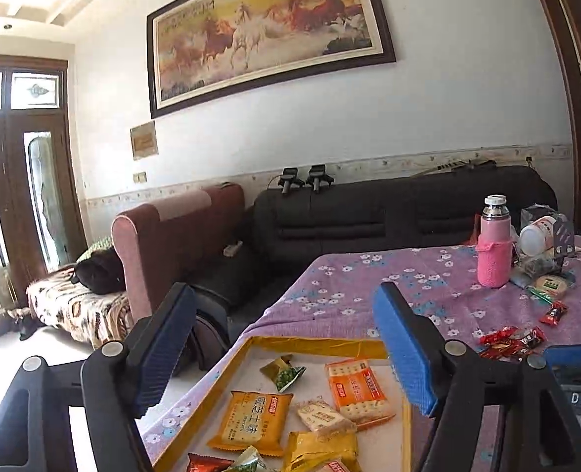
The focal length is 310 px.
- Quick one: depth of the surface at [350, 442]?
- roughly 0.25 m
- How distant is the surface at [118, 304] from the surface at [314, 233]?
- roughly 1.19 m
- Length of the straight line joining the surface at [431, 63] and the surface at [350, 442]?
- roughly 1.95 m
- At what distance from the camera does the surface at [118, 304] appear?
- roughly 1.50 m
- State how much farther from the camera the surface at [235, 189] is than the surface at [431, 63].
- roughly 0.50 m
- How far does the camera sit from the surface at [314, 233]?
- roughly 1.73 m
